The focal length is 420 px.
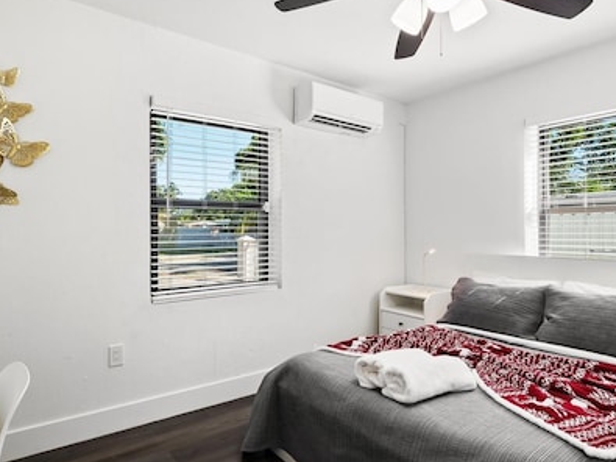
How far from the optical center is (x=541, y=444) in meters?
1.40

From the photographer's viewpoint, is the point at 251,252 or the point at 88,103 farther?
the point at 251,252

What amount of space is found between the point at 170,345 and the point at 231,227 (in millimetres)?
937

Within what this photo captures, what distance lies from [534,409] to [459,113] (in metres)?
2.84

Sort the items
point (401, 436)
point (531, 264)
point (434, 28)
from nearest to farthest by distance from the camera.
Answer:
1. point (401, 436)
2. point (434, 28)
3. point (531, 264)

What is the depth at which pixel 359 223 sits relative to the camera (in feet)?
12.6

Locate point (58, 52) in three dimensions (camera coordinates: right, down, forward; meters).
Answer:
(-1.39, -0.99, 2.29)

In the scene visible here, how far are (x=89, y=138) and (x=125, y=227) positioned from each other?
552mm

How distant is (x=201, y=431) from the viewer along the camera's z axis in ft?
8.30

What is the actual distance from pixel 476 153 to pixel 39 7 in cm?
330

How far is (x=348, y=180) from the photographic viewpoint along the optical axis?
3.77 metres

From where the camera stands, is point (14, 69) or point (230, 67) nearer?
point (14, 69)

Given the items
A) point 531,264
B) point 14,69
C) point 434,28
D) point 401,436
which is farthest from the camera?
point 531,264

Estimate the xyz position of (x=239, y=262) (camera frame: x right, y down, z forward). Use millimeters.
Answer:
(-524, 242, 3153)

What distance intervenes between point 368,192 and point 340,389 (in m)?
2.32

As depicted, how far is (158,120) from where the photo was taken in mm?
2726

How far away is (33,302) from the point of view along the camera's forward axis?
221 cm

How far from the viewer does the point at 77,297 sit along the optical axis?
7.70 feet

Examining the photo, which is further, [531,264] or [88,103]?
[531,264]

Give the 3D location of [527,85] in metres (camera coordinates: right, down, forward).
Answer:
(1.70, -1.13, 3.38)

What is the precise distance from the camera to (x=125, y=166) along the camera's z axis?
252cm

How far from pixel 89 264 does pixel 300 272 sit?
62.7 inches

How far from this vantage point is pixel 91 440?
7.81 ft
